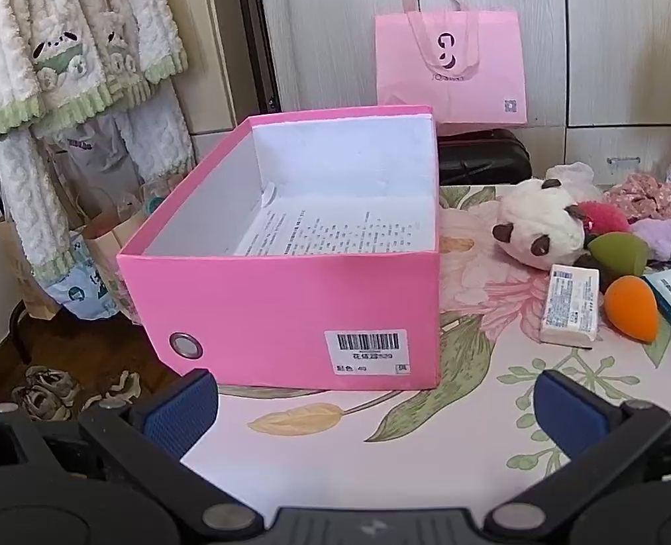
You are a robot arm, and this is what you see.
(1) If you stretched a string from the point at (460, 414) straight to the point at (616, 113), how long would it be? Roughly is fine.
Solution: about 1102 mm
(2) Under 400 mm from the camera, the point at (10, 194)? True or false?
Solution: false
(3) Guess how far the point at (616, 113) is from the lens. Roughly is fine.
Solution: about 1059 mm
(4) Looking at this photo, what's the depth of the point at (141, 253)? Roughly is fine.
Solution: about 324 mm
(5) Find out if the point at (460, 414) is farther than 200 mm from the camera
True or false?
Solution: true
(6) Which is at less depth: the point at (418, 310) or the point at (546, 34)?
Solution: the point at (418, 310)
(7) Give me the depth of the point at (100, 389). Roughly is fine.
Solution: about 1257 mm
